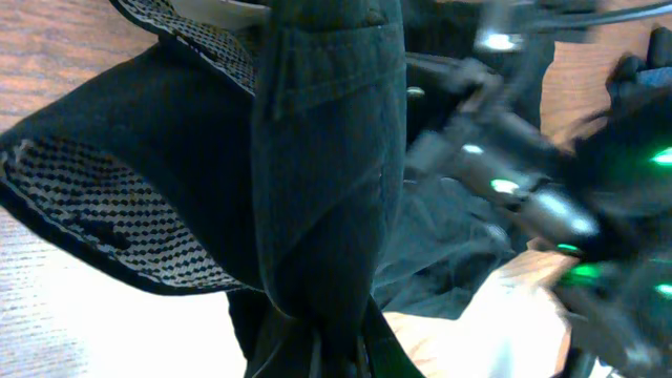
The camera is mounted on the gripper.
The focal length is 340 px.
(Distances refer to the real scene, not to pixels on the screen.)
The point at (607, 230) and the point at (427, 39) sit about 8.2in from each other.
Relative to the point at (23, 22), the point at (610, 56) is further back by 11.9in.
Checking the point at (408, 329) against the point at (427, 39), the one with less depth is the point at (427, 39).
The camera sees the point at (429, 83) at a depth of 8.3in.
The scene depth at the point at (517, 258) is 18.1in.
